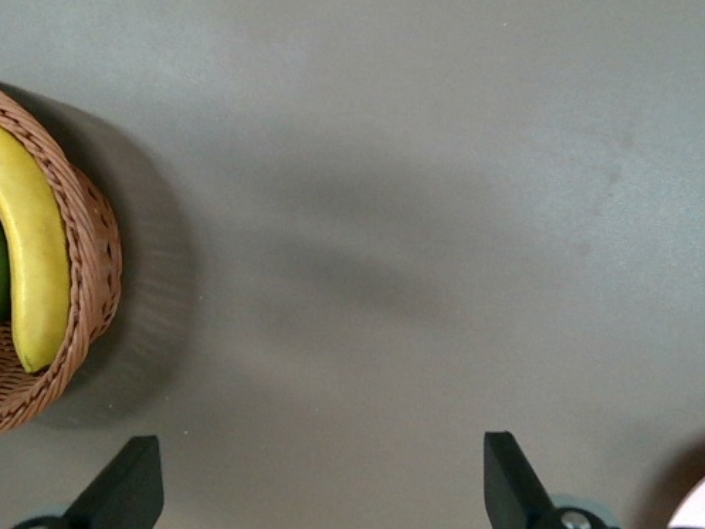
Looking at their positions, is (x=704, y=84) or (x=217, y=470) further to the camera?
(x=217, y=470)

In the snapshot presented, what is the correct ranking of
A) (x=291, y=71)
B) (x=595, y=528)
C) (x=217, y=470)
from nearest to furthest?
(x=595, y=528), (x=291, y=71), (x=217, y=470)

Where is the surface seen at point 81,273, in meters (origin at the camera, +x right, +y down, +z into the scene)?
(-0.166, 0.005, 0.338)

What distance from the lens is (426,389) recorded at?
0.368 meters

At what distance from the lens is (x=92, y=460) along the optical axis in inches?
17.39

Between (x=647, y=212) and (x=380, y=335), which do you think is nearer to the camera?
(x=647, y=212)

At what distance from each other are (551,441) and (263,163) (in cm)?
26.3

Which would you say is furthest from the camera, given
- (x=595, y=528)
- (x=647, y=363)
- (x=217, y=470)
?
(x=217, y=470)

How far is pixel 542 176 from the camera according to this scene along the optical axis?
1.089 feet

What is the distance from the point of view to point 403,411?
1.225 ft

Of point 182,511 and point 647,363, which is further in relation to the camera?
point 182,511

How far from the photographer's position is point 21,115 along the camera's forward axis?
1.116 ft

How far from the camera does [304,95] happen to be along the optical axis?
0.361 m

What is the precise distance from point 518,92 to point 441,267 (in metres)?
0.118

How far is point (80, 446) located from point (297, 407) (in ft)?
0.625

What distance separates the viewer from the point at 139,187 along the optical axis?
0.399 meters

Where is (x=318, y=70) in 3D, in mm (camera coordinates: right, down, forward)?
(-22, -128, 356)

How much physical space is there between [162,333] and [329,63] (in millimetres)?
230

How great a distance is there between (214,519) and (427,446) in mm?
177

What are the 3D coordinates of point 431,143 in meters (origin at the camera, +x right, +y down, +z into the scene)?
(0.050, -0.077, 0.345)

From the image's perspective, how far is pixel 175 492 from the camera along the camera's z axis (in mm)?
427

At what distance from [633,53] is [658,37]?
0.016 metres

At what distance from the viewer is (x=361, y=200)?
36.1cm
